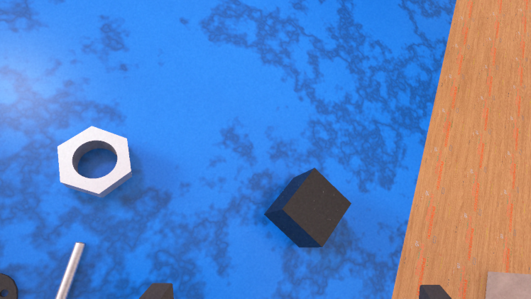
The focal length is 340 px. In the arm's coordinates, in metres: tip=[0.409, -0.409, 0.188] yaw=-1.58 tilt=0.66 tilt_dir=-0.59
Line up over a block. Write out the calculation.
Block: pixel (308, 209)
Where the gripper would land if it went straight down: (228, 275)
Offset right in the picture ≈ 0.046 m
Offset up in the picture ≈ 0.044 m
Picture right, in the arm's axes = (cos(yaw), sin(yaw)) = (cos(-1.58), sin(-1.58)) = (-0.009, -1.000)
Picture up, in the arm's axes = (-sin(yaw), cos(yaw)) = (1.000, -0.009)
Move = offset right × picture right + offset up × picture up = 0.046 × (-0.009, -1.000) + 0.044 × (1.000, -0.009) = (0.044, -0.046) m
New position = tip + move = (0.409, -0.409) + (0.044, -0.046) = (0.453, -0.455) m
Distance to move = √(0.044² + (-0.046)²) = 0.064 m
Already lined up (within 0.02 m)? 0.064 ≥ 0.02, so no
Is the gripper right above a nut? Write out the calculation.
Nut: pixel (85, 145)
Where the gripper would land if it went straight down: (228, 275)
Offset right in the picture ≈ -0.102 m
Offset up in the picture ≈ 0.080 m
Picture right, in the arm's axes = (cos(yaw), sin(yaw)) = (cos(-1.58), sin(-1.58)) = (-0.009, -1.000)
Picture up, in the arm's axes = (-sin(yaw), cos(yaw)) = (1.000, -0.009)
Move = offset right × picture right + offset up × picture up = -0.102 × (-0.009, -1.000) + 0.080 × (1.000, -0.009) = (0.081, 0.101) m
New position = tip + move = (0.409, -0.409) + (0.081, 0.101) = (0.490, -0.308) m
Distance to move = √(0.081² + 0.101²) = 0.129 m
Lined up (within 0.02 m)? 0.129 ≥ 0.02, so no
